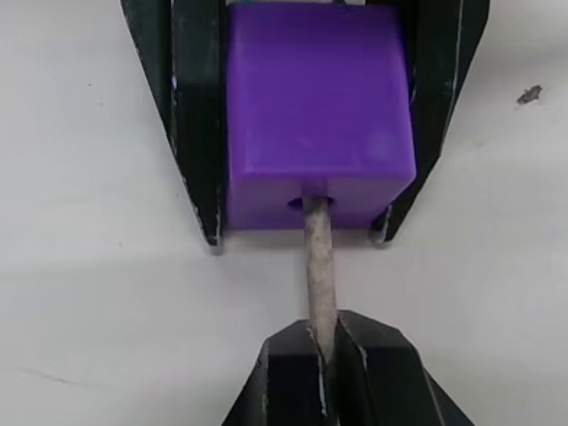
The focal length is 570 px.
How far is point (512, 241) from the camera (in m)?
0.114
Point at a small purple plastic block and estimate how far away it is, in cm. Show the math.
Pixel: (319, 115)
Edge pixels: (319, 4), (321, 195)
Apparent span = √((321 - 319)² + (195 - 4)²) = 191 px
Real span ≈ 3.1 cm
Distance = focal length · real span / apparent span = 570 · 3.1 / 191 = 9.3 cm
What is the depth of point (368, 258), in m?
0.110
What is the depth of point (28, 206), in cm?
10.8
